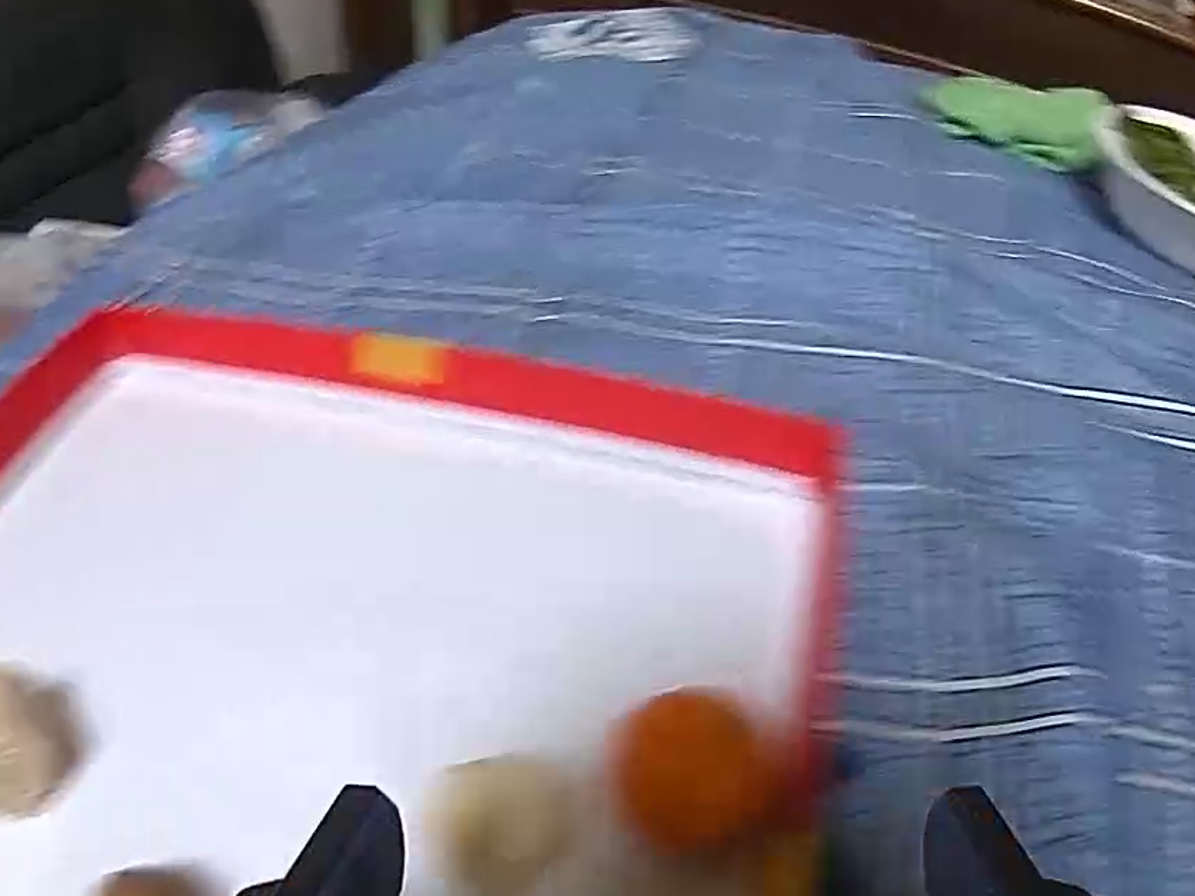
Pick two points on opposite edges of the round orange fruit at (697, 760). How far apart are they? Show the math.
Physical size: about 3.2 cm
Endpoints: (666, 694), (739, 849)
Size in pixels = sqrt((739 - 666)^2 + (849 - 694)^2) = 171 px
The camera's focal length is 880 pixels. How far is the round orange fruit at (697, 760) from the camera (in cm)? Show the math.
Distance = focal length * physical size / size in pixels = 880 * 3.2 / 171 = 16.5 cm
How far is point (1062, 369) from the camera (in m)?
0.296
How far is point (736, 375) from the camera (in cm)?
28.6
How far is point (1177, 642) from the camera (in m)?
0.219
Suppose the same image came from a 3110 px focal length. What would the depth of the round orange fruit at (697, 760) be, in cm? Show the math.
Distance = focal length * physical size / size in pixels = 3110 * 3.2 / 171 = 58.2 cm
